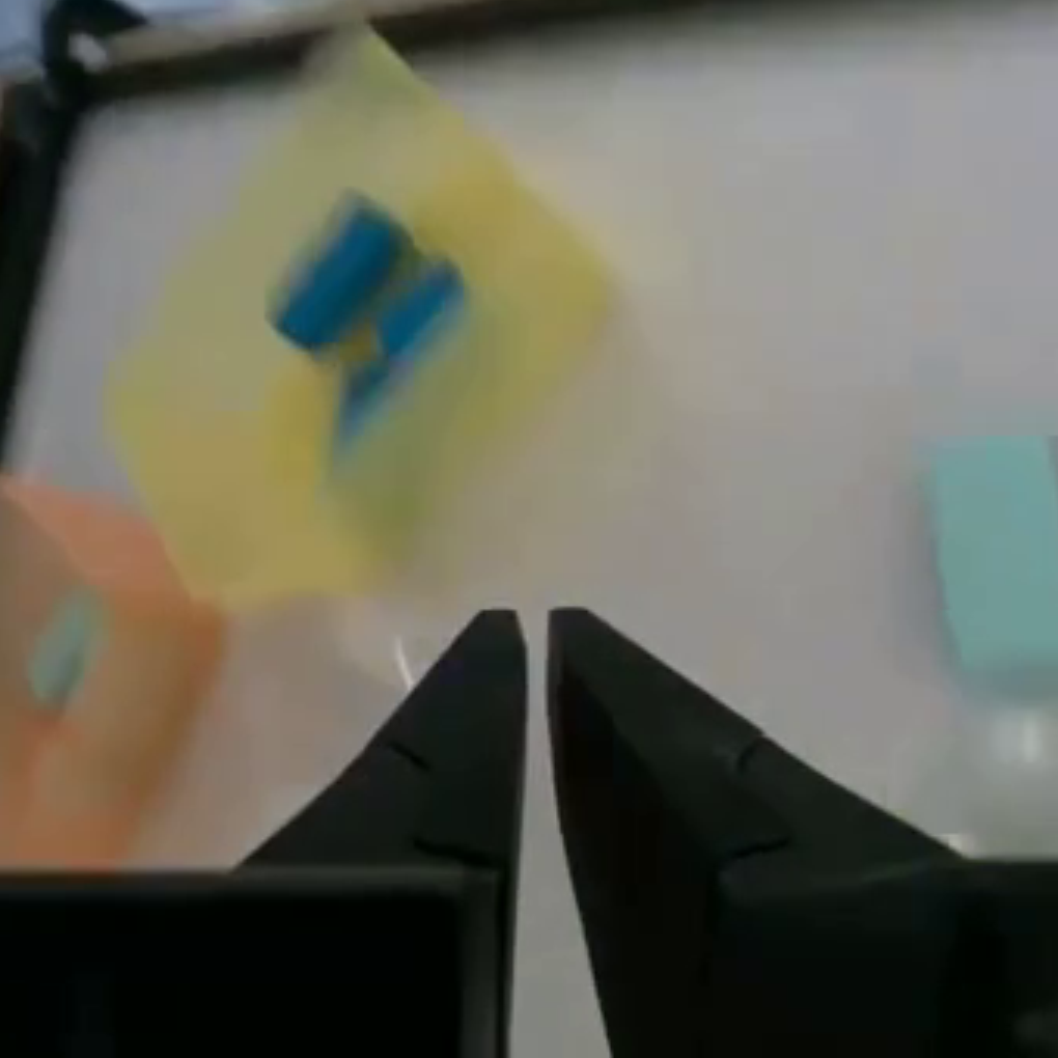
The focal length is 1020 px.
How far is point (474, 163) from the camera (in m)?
0.401
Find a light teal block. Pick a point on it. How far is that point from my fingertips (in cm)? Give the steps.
Where the fingertips would meet: at (556, 666), depth ≈ 10.9 cm
Light teal block: at (1006, 564), depth ≈ 25.3 cm
Forward = object depth - fingertip depth = 25.3 - 10.9 = 14.4 cm
Right of the fingertips ≈ 12.7 cm
Down from the fingertips ≈ -0.1 cm
Total distance = √(forward² + right² + down²) = √(14.4² + 12.7² + (-0.1)²) = 19.2 cm
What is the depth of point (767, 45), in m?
0.329
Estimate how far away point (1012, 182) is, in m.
0.277
